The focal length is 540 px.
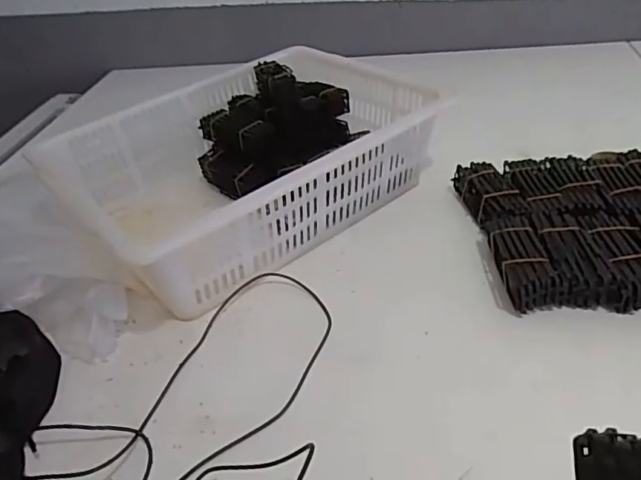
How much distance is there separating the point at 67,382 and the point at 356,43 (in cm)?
98.8

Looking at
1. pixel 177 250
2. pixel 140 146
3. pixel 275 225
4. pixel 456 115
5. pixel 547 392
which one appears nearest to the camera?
pixel 547 392

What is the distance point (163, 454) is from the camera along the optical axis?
1.625 feet

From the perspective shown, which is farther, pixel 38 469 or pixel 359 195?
pixel 359 195

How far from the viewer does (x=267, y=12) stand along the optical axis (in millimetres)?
1284

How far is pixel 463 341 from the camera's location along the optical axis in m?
0.565

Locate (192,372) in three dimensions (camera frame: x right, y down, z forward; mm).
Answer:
(-135, 140, 567)

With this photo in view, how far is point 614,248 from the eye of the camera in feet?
1.919

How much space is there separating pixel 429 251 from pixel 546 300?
16.4 centimetres

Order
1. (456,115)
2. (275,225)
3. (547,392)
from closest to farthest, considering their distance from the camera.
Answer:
1. (547,392)
2. (275,225)
3. (456,115)

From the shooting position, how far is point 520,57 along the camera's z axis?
1.190 meters

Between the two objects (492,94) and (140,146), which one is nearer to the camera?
(140,146)

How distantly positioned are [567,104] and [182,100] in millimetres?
683

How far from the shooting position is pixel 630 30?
1.168m

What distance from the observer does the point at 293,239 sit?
672mm

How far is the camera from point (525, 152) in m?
0.848

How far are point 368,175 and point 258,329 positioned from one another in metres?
0.253

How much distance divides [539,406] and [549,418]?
14mm

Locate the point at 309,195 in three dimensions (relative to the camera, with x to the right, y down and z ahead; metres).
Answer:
(-0.013, -0.054, 0.651)

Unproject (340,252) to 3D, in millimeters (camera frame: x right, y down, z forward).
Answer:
(26, 17, 706)

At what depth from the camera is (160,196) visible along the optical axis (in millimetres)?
872

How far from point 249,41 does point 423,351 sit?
100.5 cm

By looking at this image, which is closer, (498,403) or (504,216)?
(498,403)
